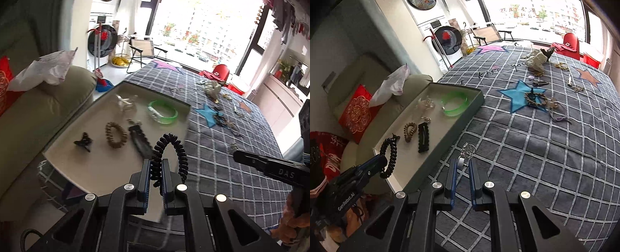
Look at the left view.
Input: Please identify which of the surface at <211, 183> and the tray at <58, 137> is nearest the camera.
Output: The tray at <58, 137>.
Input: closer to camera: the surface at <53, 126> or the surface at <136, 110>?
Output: The surface at <136, 110>.
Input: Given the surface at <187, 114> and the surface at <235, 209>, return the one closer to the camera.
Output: The surface at <235, 209>.
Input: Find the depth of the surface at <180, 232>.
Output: 14.1 centimeters.
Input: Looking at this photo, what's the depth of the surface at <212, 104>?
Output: 44.6 centimeters.
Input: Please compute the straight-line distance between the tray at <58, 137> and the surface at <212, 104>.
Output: 48.5 centimeters.
